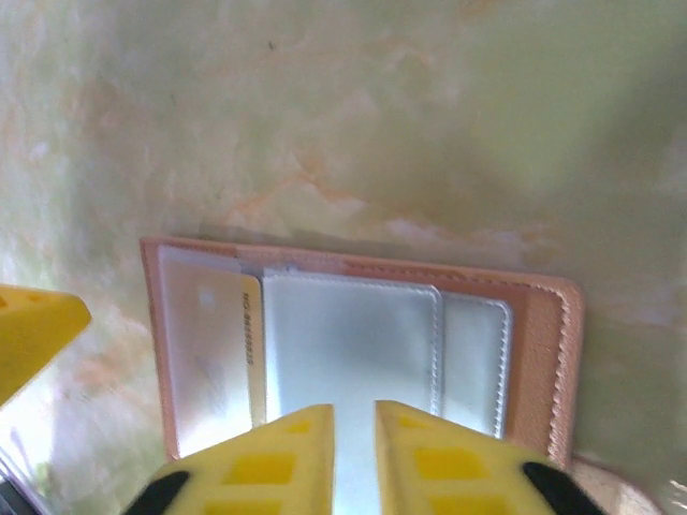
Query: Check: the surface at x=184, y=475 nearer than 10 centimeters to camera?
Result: Yes.
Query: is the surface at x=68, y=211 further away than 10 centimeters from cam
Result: Yes.
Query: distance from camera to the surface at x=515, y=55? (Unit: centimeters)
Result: 8.8 centimeters.
